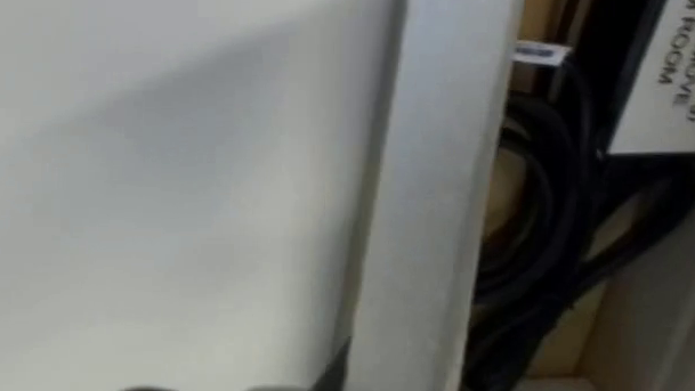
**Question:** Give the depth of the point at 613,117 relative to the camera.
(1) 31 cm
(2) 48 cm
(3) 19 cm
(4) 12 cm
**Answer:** 1

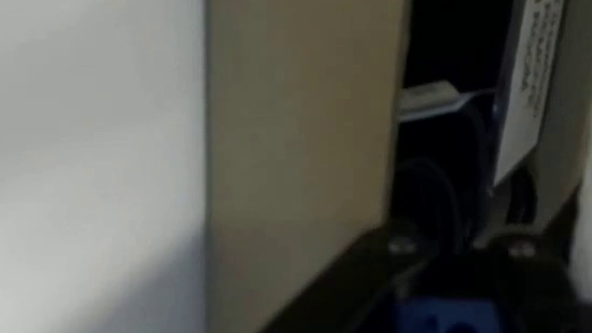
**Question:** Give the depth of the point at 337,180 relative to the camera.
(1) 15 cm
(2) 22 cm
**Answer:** 1

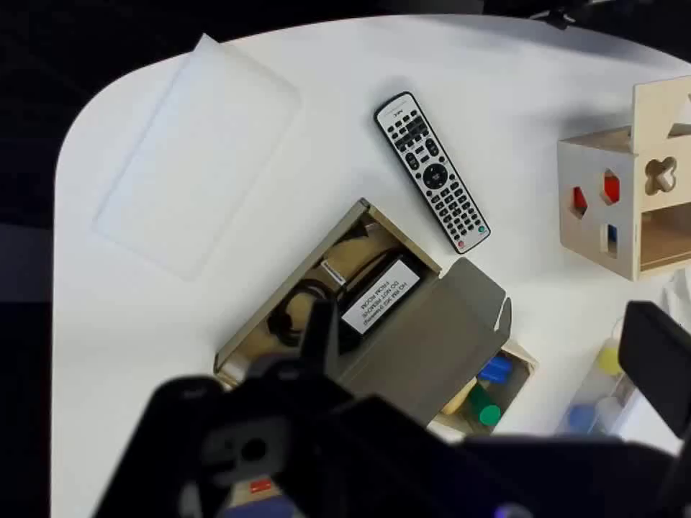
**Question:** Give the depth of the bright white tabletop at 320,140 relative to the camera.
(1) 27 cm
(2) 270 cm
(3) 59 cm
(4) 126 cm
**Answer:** 3

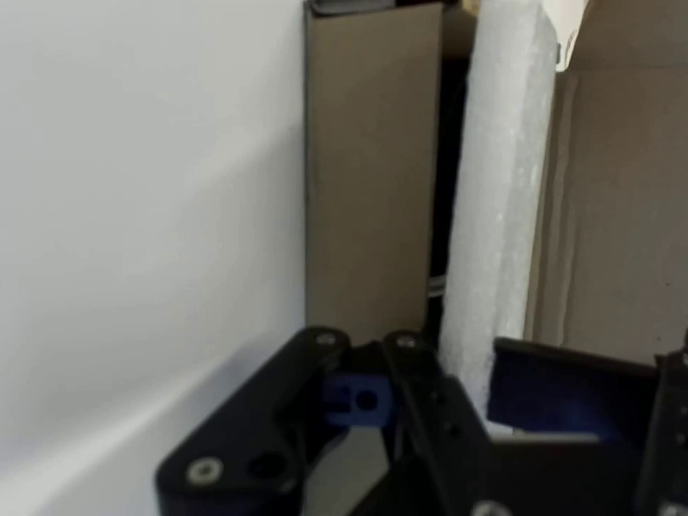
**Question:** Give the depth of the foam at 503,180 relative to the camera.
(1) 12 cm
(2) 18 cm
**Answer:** 1

